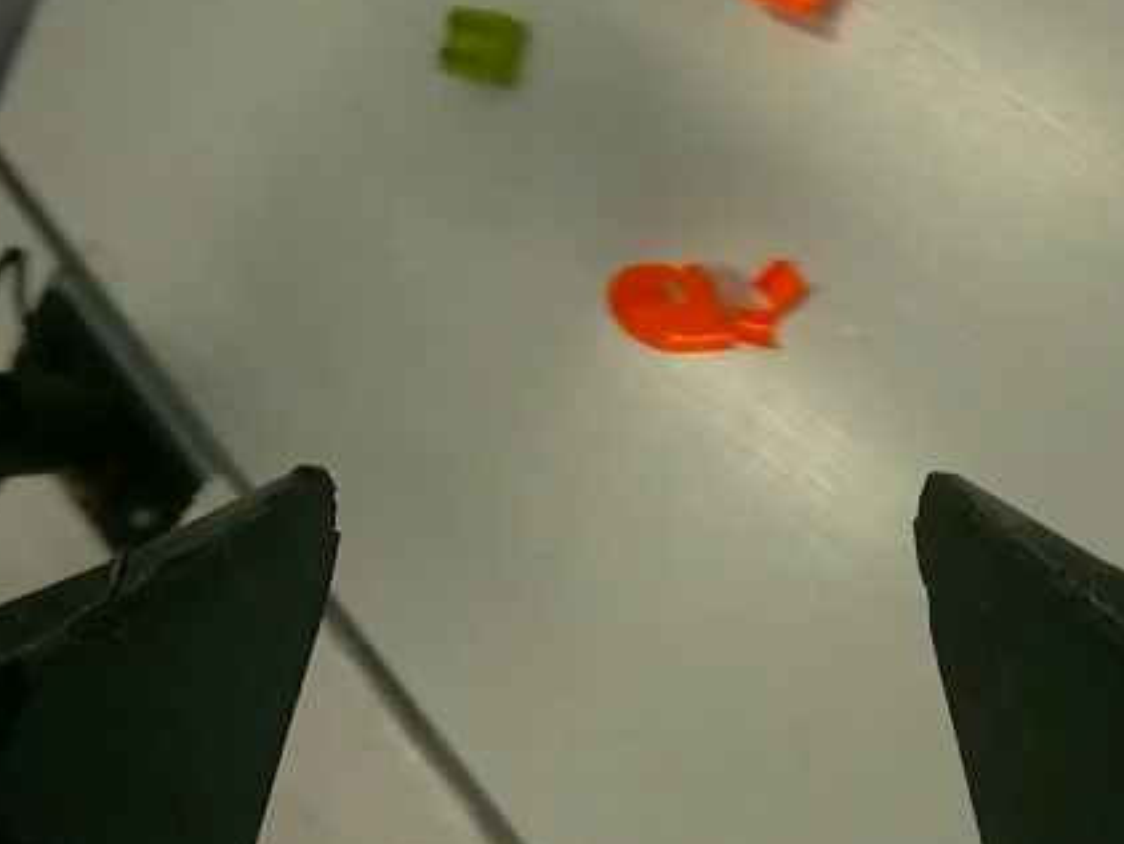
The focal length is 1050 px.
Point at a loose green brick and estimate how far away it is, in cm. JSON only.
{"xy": [483, 46], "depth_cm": 48.3}
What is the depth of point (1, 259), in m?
0.706
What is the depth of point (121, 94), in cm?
65.5
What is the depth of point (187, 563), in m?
0.106
